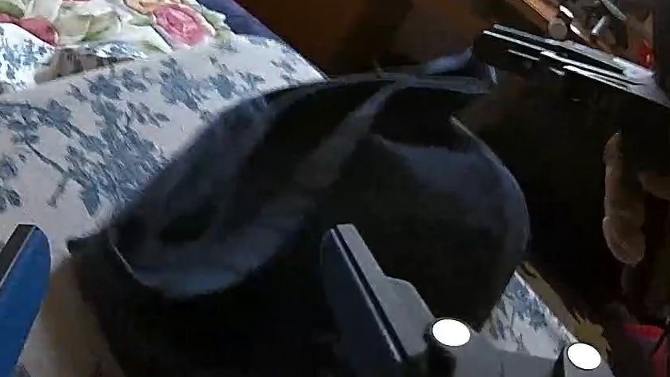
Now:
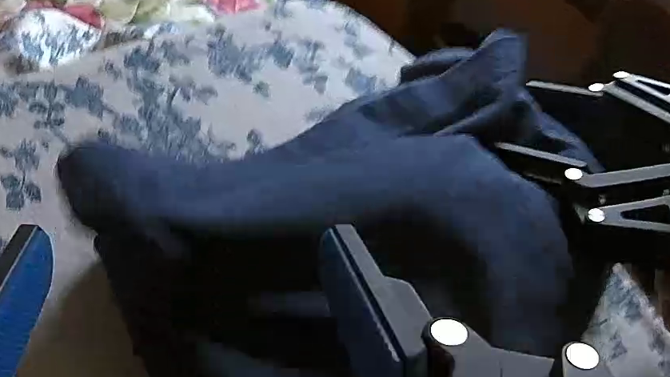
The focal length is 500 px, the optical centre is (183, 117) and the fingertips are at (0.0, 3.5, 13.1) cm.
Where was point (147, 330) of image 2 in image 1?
[123, 317]
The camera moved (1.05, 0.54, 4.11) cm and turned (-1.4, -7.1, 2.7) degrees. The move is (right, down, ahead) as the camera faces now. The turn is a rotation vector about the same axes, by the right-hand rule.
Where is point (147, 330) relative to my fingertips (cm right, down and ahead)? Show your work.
In image 1: (123, 317)
Lens distortion: too large to triangulate
Depth by eye ≈ 15.7 cm
Right of the camera ≈ -1.2 cm
Down from the camera ≈ 7.1 cm
Offset = (right, down, depth) - fingertips = (-1.2, 7.1, 15.7) - (0.0, 3.5, 13.1) = (-1.2, 3.6, 2.6) cm
Between the fingers? no
